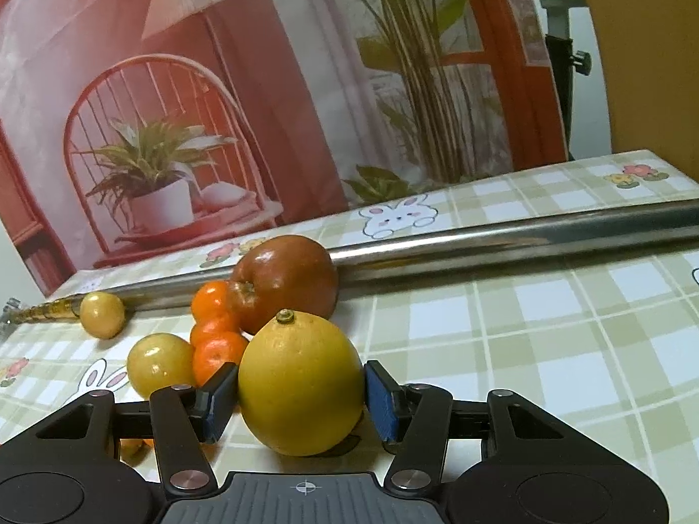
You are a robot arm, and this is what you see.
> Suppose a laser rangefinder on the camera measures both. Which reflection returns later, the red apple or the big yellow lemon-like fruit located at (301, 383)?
the red apple
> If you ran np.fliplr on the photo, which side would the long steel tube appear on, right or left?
left
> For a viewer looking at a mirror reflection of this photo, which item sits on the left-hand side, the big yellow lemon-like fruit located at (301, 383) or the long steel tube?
the long steel tube
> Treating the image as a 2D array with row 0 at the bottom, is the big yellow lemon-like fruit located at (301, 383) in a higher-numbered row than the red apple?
no
